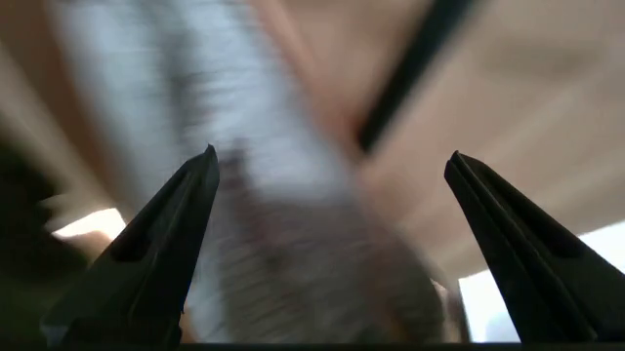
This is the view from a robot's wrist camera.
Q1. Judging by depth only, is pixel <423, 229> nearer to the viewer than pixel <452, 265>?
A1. Yes.

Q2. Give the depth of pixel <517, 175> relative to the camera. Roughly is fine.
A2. Approx. 0.62 m.

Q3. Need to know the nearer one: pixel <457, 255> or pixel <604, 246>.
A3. Pixel <604, 246>.

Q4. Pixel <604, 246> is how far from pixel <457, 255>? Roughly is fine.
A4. Approx. 0.41 m.

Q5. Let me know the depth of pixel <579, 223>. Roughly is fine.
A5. Approx. 0.72 m.

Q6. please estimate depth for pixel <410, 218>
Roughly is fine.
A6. Approx. 0.88 m.

